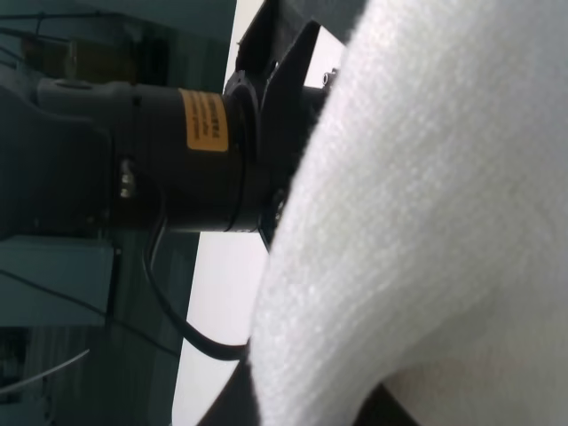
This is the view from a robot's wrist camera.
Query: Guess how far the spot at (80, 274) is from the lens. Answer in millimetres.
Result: 2691 millimetres
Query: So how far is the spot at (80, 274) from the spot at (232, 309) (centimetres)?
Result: 232 centimetres
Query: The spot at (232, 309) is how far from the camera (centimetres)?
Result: 58 centimetres
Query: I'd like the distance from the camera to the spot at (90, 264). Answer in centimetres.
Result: 271 centimetres
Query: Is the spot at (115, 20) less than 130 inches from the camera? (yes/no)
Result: yes
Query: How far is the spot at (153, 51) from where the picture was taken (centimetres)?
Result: 252 centimetres
